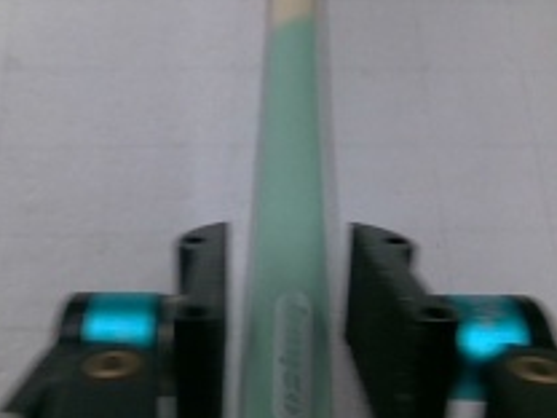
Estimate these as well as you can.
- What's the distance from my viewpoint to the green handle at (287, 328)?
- 0.093 metres
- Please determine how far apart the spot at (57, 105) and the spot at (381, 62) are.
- 0.074 metres
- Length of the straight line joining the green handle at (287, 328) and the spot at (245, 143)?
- 0.050 metres
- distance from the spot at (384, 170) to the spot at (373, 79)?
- 0.023 metres
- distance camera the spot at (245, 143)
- 0.128 metres
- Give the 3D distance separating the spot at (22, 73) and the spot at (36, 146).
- 0.018 metres
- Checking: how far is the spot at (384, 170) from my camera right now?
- 0.130 metres
